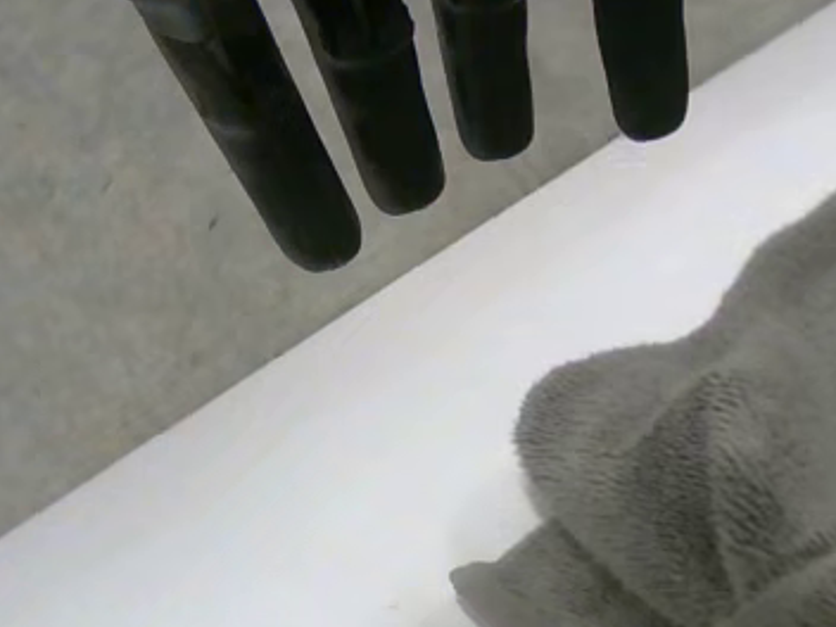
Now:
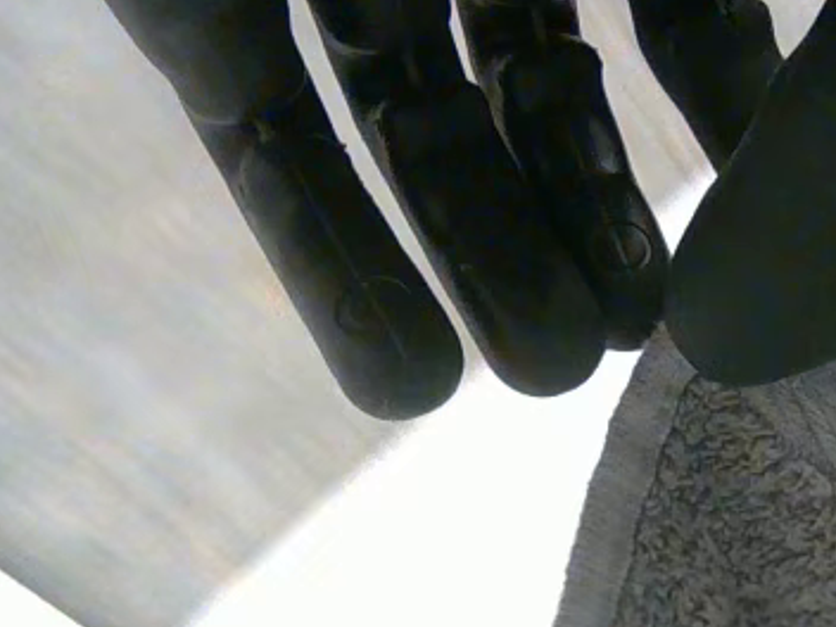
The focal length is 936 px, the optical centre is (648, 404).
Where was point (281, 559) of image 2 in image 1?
[2, 548]
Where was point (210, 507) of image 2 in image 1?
out of view
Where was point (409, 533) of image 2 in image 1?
[138, 524]
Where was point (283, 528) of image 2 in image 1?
[14, 515]
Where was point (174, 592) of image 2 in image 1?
out of view
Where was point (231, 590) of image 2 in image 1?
out of view
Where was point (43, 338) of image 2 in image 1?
out of view
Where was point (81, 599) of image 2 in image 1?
out of view
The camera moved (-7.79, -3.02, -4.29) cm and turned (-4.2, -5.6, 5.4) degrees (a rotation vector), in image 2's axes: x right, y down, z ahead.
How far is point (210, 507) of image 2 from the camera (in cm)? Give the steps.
Match in image 1: out of view, so can't triangulate
Estimated depth ≈ 67.1 cm
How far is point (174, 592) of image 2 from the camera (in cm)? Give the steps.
Match in image 1: out of view, so can't triangulate
Estimated depth ≈ 67.7 cm
